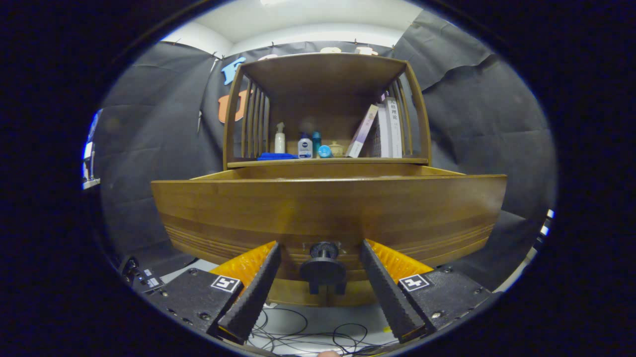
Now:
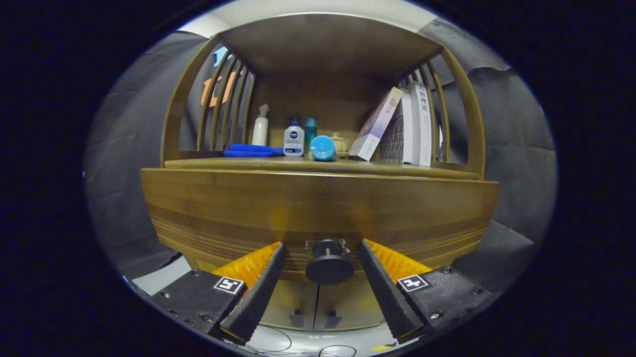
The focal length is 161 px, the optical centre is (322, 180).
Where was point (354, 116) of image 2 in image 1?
[347, 127]
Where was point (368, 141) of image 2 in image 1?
[355, 146]
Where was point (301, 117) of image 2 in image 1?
[309, 131]
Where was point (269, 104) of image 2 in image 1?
[284, 122]
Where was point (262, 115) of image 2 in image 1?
[280, 130]
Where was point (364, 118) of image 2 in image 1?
[355, 129]
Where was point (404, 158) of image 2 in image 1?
[382, 156]
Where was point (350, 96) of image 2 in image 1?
[343, 112]
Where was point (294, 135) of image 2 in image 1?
[305, 144]
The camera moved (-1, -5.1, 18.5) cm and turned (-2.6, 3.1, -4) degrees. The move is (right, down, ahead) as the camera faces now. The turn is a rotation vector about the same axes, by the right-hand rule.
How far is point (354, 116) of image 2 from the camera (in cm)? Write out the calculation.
Match in image 1: (347, 127)
Lens distortion: too large to triangulate
Estimated depth ≈ 49.2 cm
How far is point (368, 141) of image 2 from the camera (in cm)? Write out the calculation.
Match in image 1: (355, 146)
Lens distortion: too large to triangulate
Estimated depth ≈ 33.6 cm
